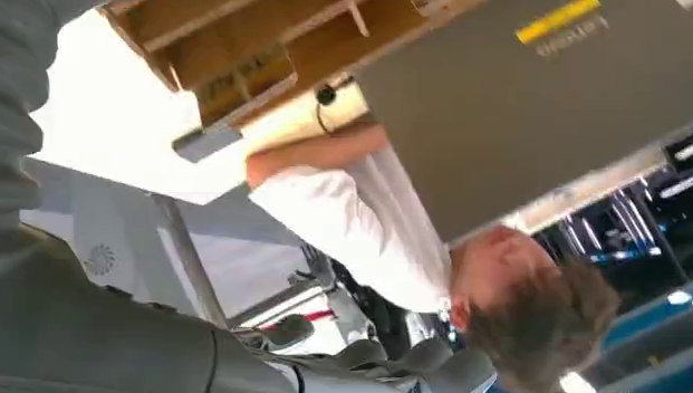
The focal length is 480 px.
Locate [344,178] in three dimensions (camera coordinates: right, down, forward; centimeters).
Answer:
(-0.2, -2.5, 68.3)

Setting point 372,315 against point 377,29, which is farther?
point 372,315

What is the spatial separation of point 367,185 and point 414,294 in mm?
188

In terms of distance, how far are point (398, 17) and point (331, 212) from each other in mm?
420

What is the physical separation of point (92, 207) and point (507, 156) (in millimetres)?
1461

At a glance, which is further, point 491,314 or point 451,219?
point 491,314

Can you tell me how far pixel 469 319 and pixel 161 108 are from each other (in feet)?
1.655

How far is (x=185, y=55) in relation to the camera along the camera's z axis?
261 mm

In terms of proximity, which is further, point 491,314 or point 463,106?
point 491,314

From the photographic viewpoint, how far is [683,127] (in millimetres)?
352

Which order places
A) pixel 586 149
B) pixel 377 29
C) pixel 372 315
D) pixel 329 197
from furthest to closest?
pixel 372 315
pixel 329 197
pixel 586 149
pixel 377 29

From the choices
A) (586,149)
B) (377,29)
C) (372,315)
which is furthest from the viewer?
(372,315)

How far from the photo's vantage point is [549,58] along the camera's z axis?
0.407 m

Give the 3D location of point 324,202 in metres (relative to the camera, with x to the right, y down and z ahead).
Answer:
(-0.029, 0.009, 0.661)

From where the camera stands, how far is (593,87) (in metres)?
0.386

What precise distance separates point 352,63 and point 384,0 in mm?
40

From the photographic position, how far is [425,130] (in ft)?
1.358

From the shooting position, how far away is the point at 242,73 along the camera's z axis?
25.7 cm

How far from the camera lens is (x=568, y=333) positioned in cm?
61.0

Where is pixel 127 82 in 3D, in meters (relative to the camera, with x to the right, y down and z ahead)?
(-0.180, -0.094, 0.411)

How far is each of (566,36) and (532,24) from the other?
31 millimetres

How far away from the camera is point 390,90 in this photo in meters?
0.437

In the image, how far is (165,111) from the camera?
0.477m
